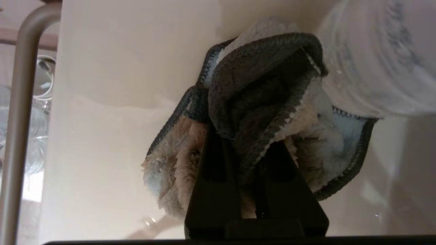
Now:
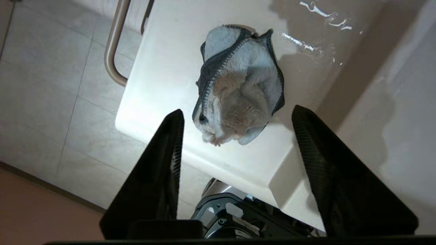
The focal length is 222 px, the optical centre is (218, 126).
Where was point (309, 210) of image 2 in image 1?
out of view
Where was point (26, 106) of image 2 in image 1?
out of view
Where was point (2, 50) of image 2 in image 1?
out of view
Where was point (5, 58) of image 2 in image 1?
out of view
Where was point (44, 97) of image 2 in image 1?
out of view
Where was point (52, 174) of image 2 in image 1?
out of view
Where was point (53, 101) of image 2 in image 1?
out of view
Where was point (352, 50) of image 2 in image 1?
out of view
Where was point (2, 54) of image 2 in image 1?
out of view
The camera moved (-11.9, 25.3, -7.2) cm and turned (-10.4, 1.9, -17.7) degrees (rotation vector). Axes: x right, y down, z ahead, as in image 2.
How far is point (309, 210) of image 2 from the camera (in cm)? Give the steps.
Same point in image 1: out of view, so can't triangulate
Estimated depth ≈ 22.3 cm
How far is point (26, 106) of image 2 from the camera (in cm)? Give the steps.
Same point in image 1: out of view, so can't triangulate
Estimated depth ≈ 124.1 cm
